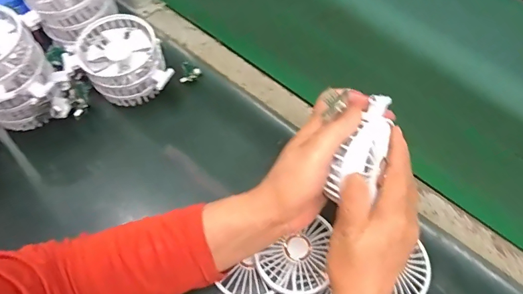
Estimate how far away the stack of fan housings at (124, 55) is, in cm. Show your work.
Edges: (98, 19), (150, 100)
Physical size ≈ 12.1 cm
Size in pixels = sqrt((150 - 98)^2 + (100 - 19)^2) = 96 px
Focal length ≈ 400 px
Depth = focal length * physical size / size in pixels = 400 * 12.1 / 96 = 50.4 cm
